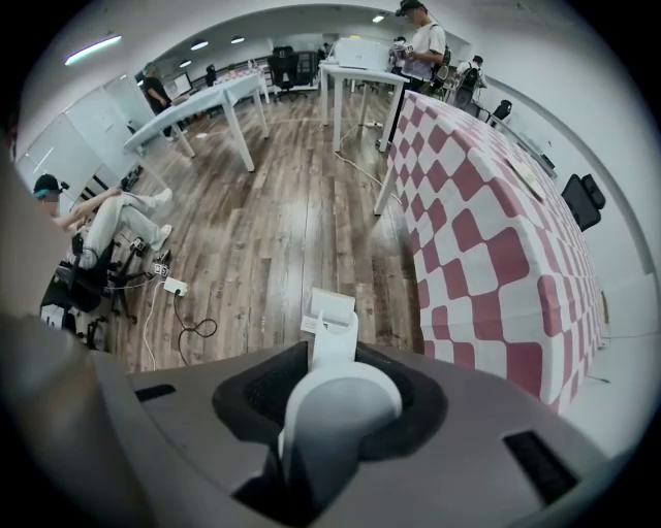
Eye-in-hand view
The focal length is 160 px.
Of the spot at pixel (206, 300) and the spot at pixel (293, 186), the one with the larger depth is the spot at pixel (293, 186).
Of the spot at pixel (278, 307) and the spot at pixel (455, 282), the one with the larger depth is the spot at pixel (278, 307).
Of the spot at pixel (287, 331) and the spot at pixel (306, 159), the one with the larger depth is the spot at pixel (306, 159).
